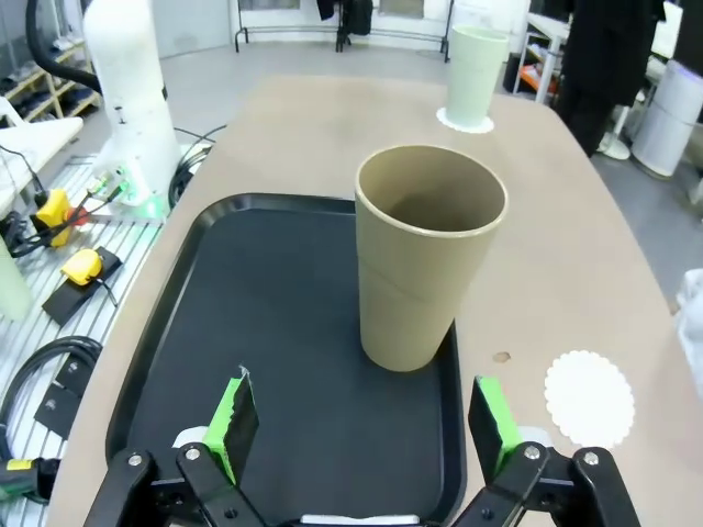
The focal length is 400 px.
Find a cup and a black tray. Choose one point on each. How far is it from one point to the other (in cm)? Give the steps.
Cup: at (431, 203), depth ~ 25.9 cm
Black tray: at (359, 439), depth ~ 27.2 cm
Difference across the image ~ 17.3 cm
Depth difference = 27.2 - 25.9 = 1.3 cm
Straight-line distance = sqrt(difference across the image**2 + depth difference**2) = sqrt(17.3**2 + 1.3**2) = 17.3 cm
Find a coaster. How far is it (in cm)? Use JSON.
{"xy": [587, 390], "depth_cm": 30.0}
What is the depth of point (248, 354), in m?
0.32
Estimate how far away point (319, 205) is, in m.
0.43
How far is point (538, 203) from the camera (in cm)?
47.4
